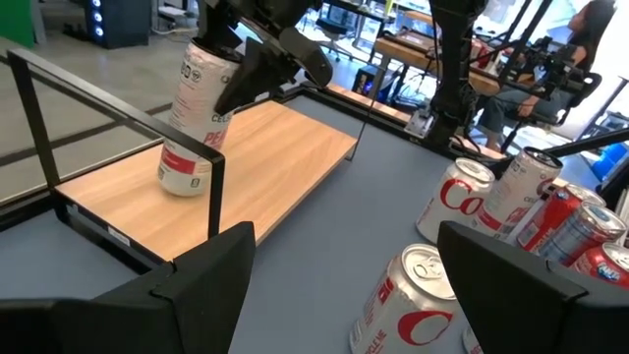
Prompt: Camera distance of the tall white canned beverage at x=192, y=124? (Unit: centimeters) Tell me briefly.
Response: Its depth is about 29.9 centimetres.

Prompt: Camera distance of pixel x=528, y=310? (Unit: centimeters) Tell me briefly.
Response: Its depth is about 6.7 centimetres.

Prompt: Camera distance of pixel x=103, y=26? (Unit: centimeters) Tell me briefly.
Response: Its depth is about 250.2 centimetres.

Prompt: Camera distance of pixel x=518, y=47? (Unit: centimeters) Tell me briefly.
Response: Its depth is about 196.5 centimetres.

